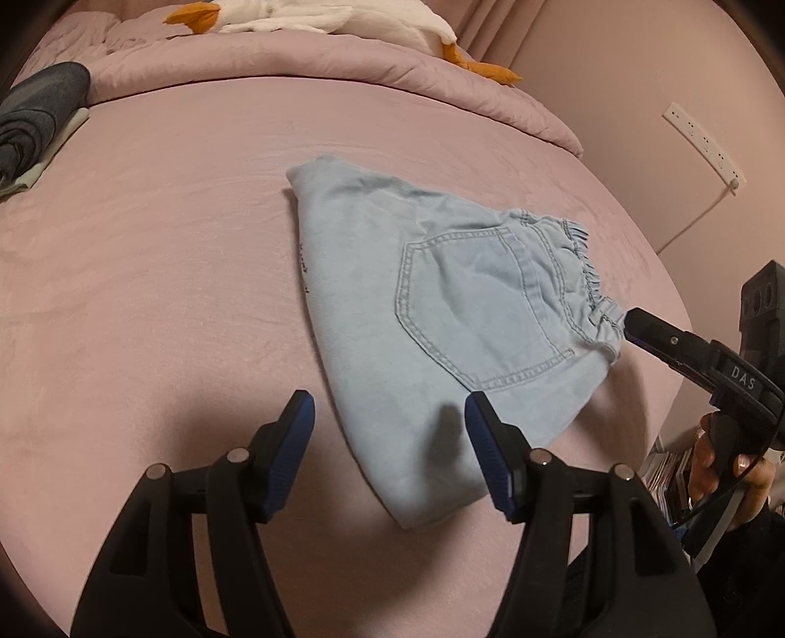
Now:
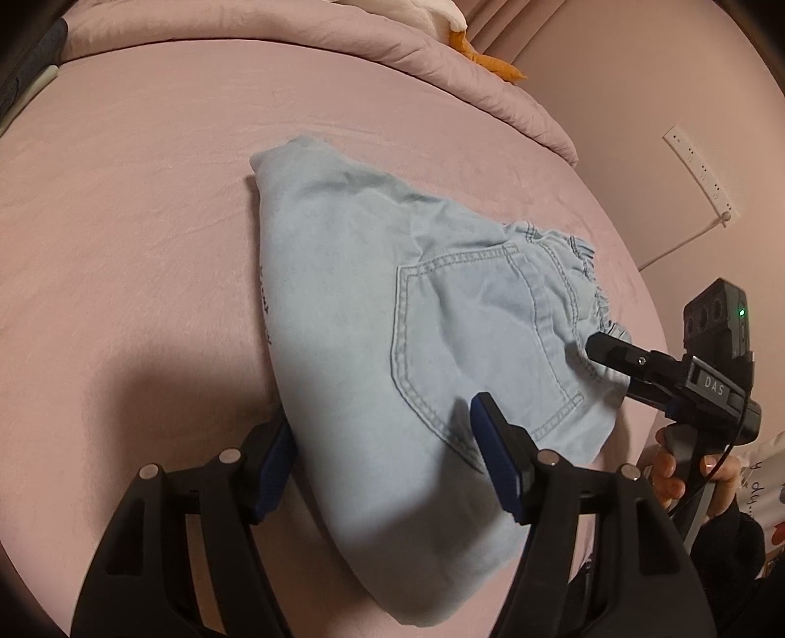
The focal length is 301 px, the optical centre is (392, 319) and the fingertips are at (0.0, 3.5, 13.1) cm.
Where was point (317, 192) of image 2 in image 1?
[340, 193]
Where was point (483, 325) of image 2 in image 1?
[475, 286]
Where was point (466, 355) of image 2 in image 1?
[461, 308]
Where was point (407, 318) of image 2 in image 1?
[410, 277]
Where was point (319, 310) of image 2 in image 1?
[342, 271]
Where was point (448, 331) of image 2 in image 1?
[446, 290]
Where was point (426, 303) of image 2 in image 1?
[427, 268]
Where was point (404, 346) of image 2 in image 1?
[406, 295]
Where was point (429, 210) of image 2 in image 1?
[432, 202]
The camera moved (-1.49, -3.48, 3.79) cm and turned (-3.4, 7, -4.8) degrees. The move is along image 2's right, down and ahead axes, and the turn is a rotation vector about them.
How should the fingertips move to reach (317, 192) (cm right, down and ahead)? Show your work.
Match in image 1: (340, 193)
Lens distortion: too large to triangulate
Estimated depth ≈ 13.3 cm
Right of the camera ≈ -3.6 cm
Down from the camera ≈ -6.1 cm
From the fingertips = (right, down, depth) − fingertips = (-3.6, -6.1, 13.3) − (0.0, 3.5, 13.1) = (-3.6, -9.6, 0.2) cm
Between the fingers? no
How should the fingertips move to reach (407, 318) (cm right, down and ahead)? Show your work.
Match in image 1: (410, 277)
Lens distortion: small
Corrected for the turn = (410, 277) rotated by (3.4, -7, 4.8) degrees = (377, 259)
Shift in y = 259 − 318 = -59 px
Pixels from centre = 259 − 319 = -60 px
Depth = (focal length × move down − pixels from centre × move ahead) ÷ shift = (301 × (-3.48) − (-60) × 3.79) ÷ (-59) = (-1047.48 − (-227.4)) ÷ (-59) = -820.08 ÷ (-59) = 13.9 cm
Right of the camera = (x − centre x) × depth ÷ focal length = (407 − 392) × 13.9 ÷ 301 = 0.7 cm
Down from the camera = (y − centre y) × depth ÷ focal length = (318 − 319) × 13.9 ÷ 301 = 0.0 cm
From the fingertips = (right, down, depth) − fingertips = (0.7, 0.0, 13.9) − (0.0, 3.5, 13.1) = (0.7, -3.5, 0.8) cm
Between the fingers? no
